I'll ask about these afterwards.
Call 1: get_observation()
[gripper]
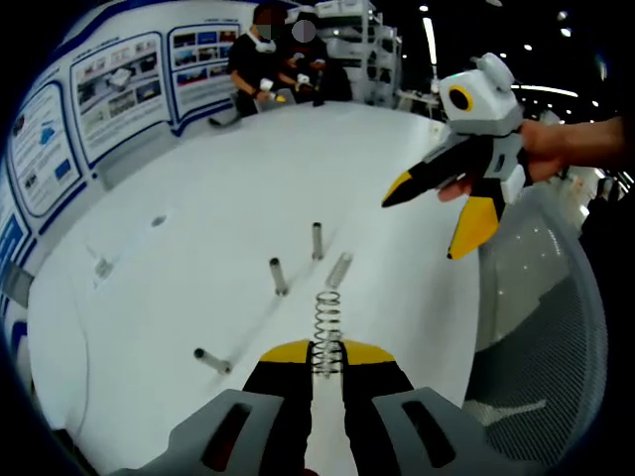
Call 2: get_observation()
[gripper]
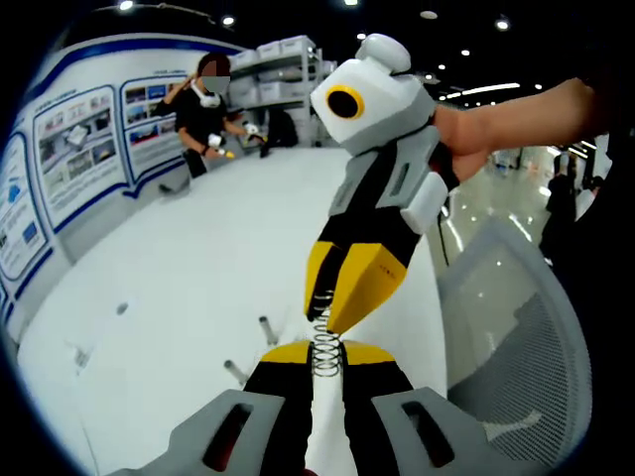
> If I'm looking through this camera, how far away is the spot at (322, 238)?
The z-distance from the camera to the spot at (322, 238) is 13.8 cm.
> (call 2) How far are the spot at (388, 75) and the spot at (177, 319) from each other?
The straight-line distance between the spot at (388, 75) and the spot at (177, 319) is 41.9 cm.
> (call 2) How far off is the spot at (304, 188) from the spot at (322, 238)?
As the crow flies, the spot at (322, 238) to the spot at (304, 188) is 64.9 cm.
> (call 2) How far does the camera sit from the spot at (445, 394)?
The depth of the spot at (445, 394) is 17.9 cm.
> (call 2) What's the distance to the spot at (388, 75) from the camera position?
The spot at (388, 75) lies at roughly 9.5 cm from the camera.
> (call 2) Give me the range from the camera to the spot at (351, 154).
The distance from the camera to the spot at (351, 154) is 16.0 cm.
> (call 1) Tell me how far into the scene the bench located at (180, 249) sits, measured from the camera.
Measured from the camera, the bench located at (180, 249) is 30.0 cm away.
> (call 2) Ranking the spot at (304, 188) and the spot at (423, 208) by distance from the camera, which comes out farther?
Depth comparison of the spot at (304, 188) and the spot at (423, 208): the farther is the spot at (304, 188).
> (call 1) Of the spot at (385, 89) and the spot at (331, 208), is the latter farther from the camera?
No
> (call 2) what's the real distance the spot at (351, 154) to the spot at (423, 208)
Measured in 3D, the distance from the spot at (351, 154) to the spot at (423, 208) is 8.8 cm.
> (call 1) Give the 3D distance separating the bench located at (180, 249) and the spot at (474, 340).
Going straight from the bench located at (180, 249) to the spot at (474, 340) covers 45.8 cm.
